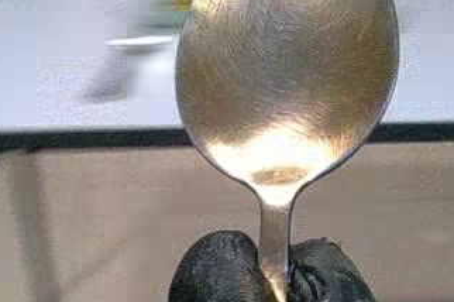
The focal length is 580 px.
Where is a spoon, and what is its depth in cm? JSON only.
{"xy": [286, 37], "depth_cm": 11.5}
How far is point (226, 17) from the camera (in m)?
0.119
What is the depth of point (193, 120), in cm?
11.9
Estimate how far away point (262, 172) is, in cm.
11.5
